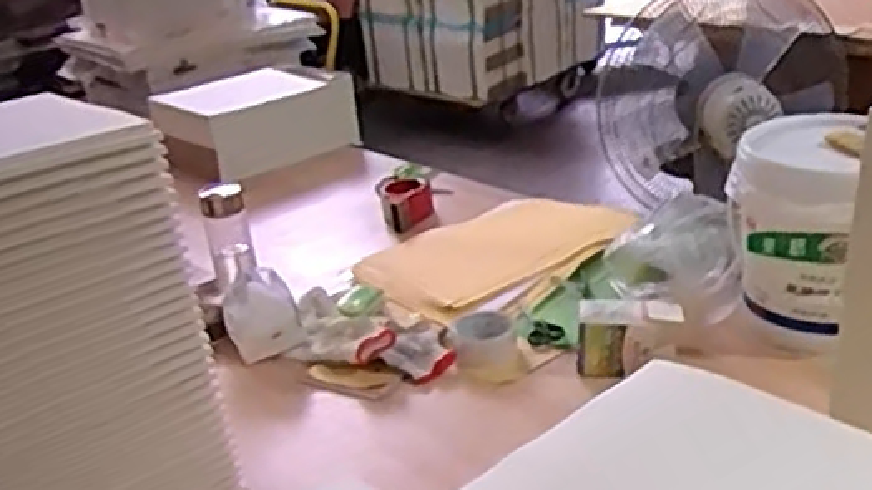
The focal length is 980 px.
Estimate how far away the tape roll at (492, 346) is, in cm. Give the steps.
Opposite edges: (451, 344), (519, 345)
Real span ≈ 9.3 cm
Span in the image = √((519 - 451)² + (345 - 344)²) = 68 px
Distance from the camera = focal length × real span / span in the image = 980 × 9.3 / 68 = 134.0 cm
